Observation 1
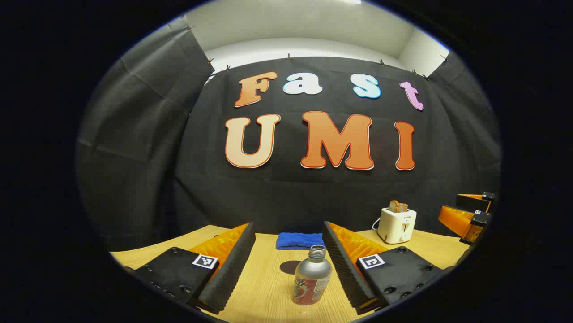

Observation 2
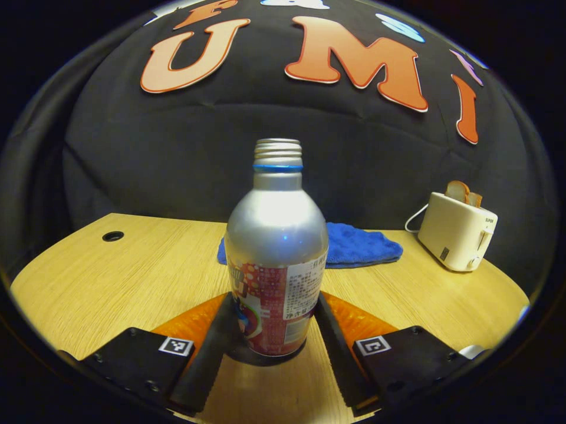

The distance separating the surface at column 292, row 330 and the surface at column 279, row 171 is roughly 124 mm.
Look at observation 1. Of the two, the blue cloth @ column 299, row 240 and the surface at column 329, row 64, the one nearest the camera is the blue cloth @ column 299, row 240.
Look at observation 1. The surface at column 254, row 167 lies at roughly 733 mm from the camera.
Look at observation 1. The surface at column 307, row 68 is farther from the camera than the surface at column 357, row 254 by 700 mm.
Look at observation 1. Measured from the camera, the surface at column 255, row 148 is 756 mm away.
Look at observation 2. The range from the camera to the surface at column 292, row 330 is 113 mm.
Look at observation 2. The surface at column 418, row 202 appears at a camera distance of 483 mm.
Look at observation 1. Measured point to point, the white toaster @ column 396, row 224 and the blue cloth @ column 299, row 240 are 485 mm apart.
